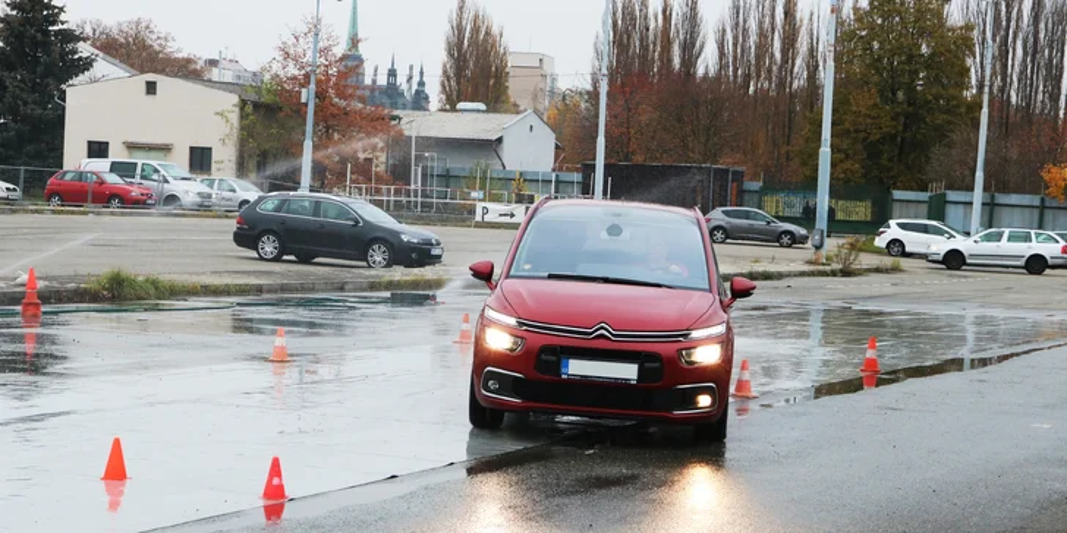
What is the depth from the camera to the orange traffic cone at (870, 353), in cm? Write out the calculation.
Edges: (869, 337), (873, 373)
Real size across the view ≈ 37.3 cm
Apparent size = √((873 - 869)² + (373 - 337)²) = 36 px
Focal length ≈ 1470 px
Depth = focal length × real size / apparent size = 1470 × 37.3 / 36 = 1523.1 cm
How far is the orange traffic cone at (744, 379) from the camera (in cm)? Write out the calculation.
Edges: (743, 359), (751, 399)
Real size across the view ≈ 35.1 cm
Apparent size = √((751 - 743)² + (399 - 359)²) = 41 px
Depth = focal length × real size / apparent size = 1470 × 35.1 / 41 = 1258.5 cm
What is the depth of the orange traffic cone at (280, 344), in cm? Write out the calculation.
Edges: (282, 327), (273, 362)
Real size across the view ≈ 33.5 cm
Apparent size = √((282 - 273)² + (362 - 327)²) = 36 px
Depth = focal length × real size / apparent size = 1470 × 33.5 / 36 = 1367.9 cm
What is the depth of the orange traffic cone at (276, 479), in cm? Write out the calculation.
Edges: (272, 456), (281, 501)
Real size across the view ≈ 23.7 cm
Apparent size = √((281 - 272)² + (501 - 456)²) = 46 px
Depth = focal length × real size / apparent size = 1470 × 23.7 / 46 = 757.4 cm
